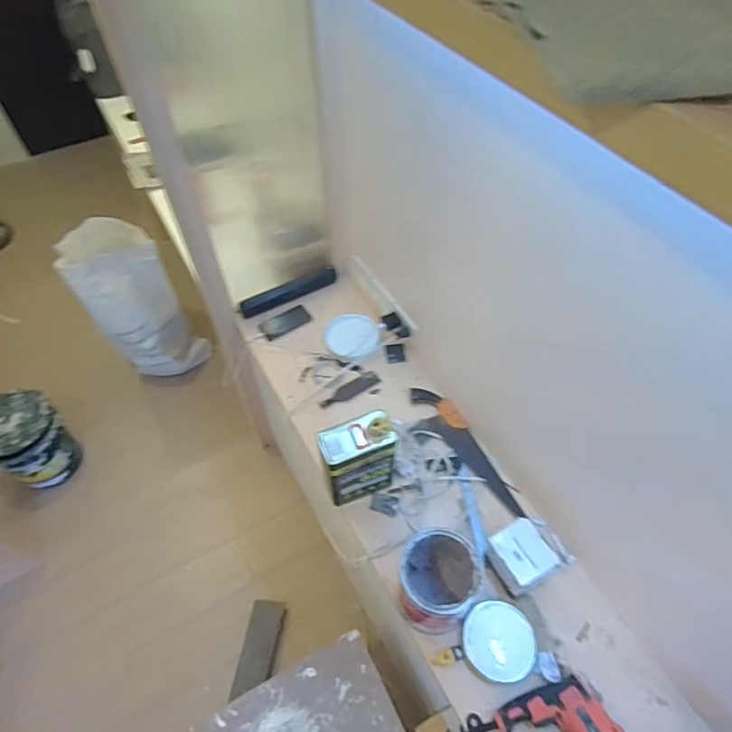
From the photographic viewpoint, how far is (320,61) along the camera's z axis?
3.938 ft

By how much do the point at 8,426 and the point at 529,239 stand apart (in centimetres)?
209.0

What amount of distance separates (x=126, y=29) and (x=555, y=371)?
1.129 meters

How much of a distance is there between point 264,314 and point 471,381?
0.722 metres

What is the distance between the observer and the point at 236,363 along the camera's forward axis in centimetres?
174.7

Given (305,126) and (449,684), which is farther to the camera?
(305,126)

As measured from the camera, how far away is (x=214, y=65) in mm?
1201

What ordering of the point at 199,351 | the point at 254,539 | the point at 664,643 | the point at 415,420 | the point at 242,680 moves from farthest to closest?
the point at 199,351
the point at 254,539
the point at 242,680
the point at 415,420
the point at 664,643

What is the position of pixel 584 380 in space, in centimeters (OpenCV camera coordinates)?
(46.2, 3.2, 107.8)

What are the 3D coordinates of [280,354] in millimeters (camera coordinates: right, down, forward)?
(-252, -33, 1503)

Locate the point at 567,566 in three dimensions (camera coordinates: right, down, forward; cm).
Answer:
(47.3, 47.1, 119.8)

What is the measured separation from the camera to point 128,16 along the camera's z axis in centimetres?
98.7

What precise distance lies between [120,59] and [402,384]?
102.7cm

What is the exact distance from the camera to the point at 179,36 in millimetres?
1102

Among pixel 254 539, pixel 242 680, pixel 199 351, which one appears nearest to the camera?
pixel 242 680

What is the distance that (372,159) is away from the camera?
1314mm

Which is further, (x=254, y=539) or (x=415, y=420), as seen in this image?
(x=254, y=539)

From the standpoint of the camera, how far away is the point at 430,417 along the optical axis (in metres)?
1.437

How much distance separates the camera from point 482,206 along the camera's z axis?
3.730ft

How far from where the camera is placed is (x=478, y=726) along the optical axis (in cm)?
102.7

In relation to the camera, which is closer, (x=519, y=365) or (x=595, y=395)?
(x=595, y=395)

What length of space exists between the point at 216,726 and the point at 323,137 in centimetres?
152.0

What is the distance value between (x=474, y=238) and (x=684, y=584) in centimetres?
83.1
